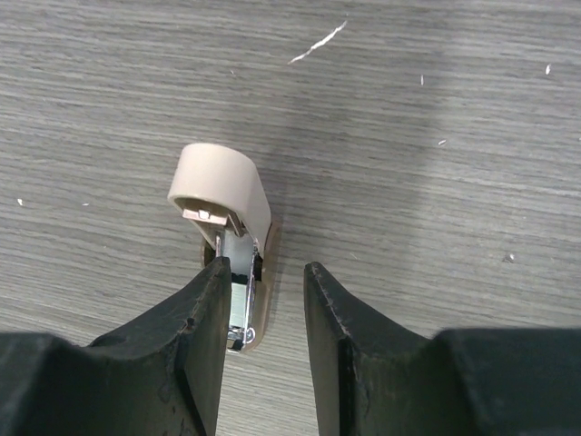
Question: Would you say the point at (x=65, y=216) is behind the point at (x=262, y=40), depth-wise, from the camera's view? Return a boolean.
Answer: true

Question: Order the point at (x=192, y=408) and the point at (x=73, y=69) by distance to the camera: which is closest?
Answer: point at (x=192, y=408)

Question: Looking at this photo, what's the depth of the point at (x=327, y=192) (cm)?
Answer: 16.5

Question: Tell me the distance from the camera to the point at (x=122, y=77). I need it in cm.
Answer: 16.7

Question: What is the depth value of the point at (x=32, y=176) (cm)?
Answer: 18.3

